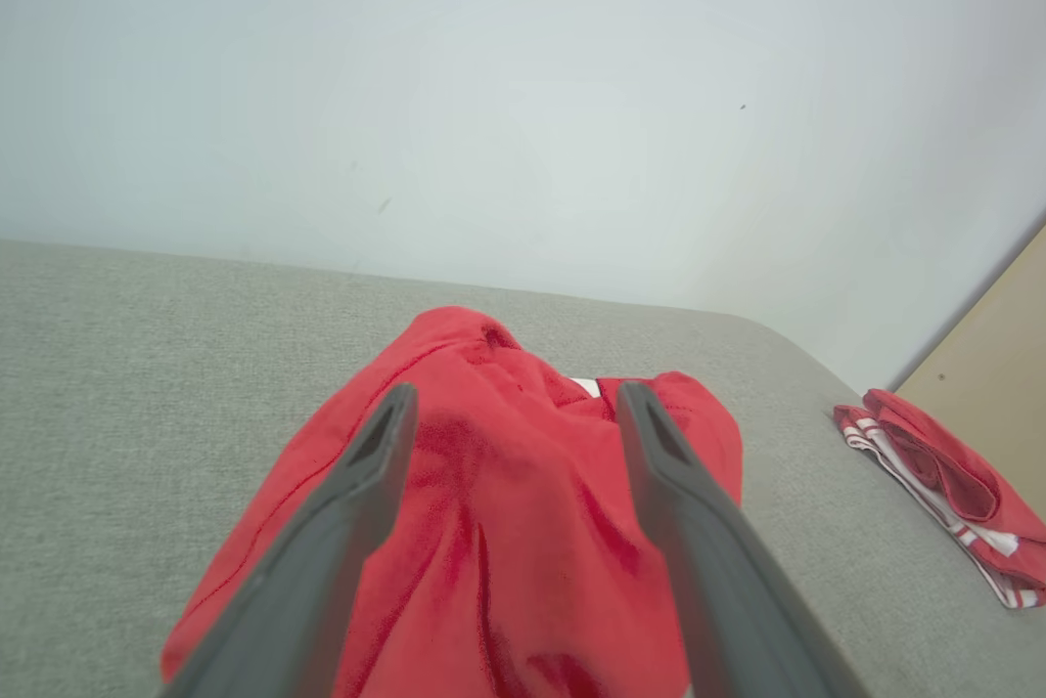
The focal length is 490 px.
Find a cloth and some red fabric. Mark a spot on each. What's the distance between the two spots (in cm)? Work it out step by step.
Cloth: pixel (956, 485), depth ≈ 34.2 cm
Red fabric: pixel (515, 637), depth ≈ 10.8 cm
Gap across the image ≈ 32.0 cm
Depth gap = 34.2 - 10.8 = 23.4 cm
Distance = sqrt(gap across the image^2 + depth gap^2) = sqrt(32.0^2 + 23.4^2) = 39.6 cm
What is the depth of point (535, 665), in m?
0.107
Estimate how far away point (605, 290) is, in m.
0.666
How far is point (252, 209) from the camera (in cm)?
44.9
